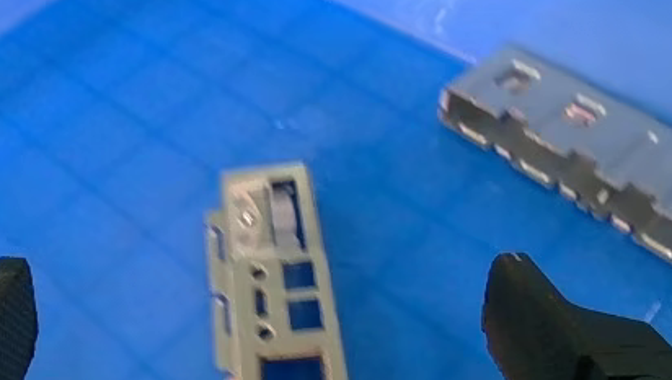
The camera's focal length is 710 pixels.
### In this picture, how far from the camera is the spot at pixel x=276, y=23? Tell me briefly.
Approximately 11.6 inches.

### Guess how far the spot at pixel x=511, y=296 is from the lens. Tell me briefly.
About 6.0 inches.

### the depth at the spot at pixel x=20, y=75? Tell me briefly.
10.9 inches.

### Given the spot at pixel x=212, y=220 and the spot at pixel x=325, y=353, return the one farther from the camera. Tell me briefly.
That's the spot at pixel x=212, y=220.

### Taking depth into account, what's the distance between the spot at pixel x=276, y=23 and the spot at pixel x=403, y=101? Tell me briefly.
2.6 inches or so.

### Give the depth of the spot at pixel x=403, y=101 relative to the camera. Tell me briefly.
Roughly 10.5 inches.

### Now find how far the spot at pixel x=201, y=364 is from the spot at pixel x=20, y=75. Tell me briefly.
Around 6.0 inches, point to point.

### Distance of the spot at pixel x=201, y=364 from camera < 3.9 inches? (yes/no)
No

